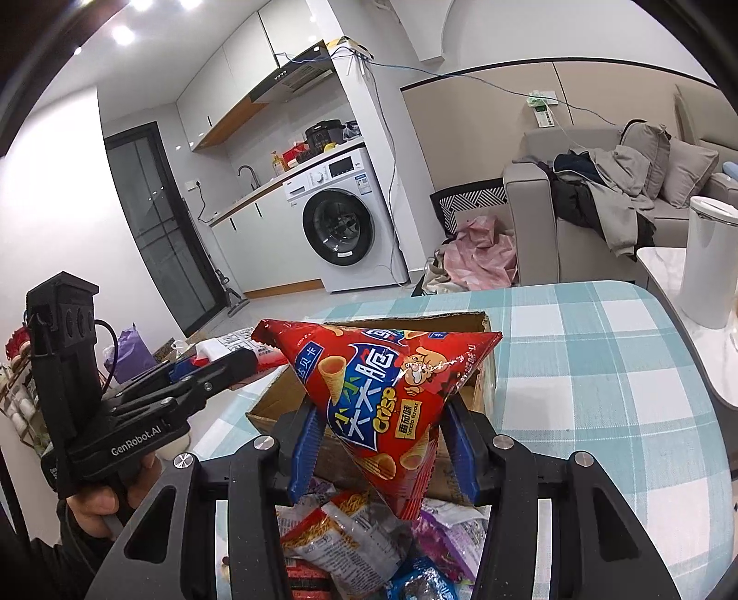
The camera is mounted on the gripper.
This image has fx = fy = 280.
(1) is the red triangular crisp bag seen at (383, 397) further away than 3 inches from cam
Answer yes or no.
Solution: Yes.
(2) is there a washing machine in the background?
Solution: yes, there's a white front-loading one under the kitchen counter.
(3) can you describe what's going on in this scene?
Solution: a gripper is holding up a snack bag over a table with a checked cloth, with a cardboard box and more snack packets below it. another gripper is held in someone's hand on the left. behind them is a home with a kitchen counter, a washing machine and a grey sofa with clothes on it.
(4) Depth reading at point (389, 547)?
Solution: About 7.1 inches.
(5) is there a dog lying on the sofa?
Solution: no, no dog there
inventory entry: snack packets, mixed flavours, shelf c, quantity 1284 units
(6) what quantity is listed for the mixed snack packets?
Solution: 1284 units
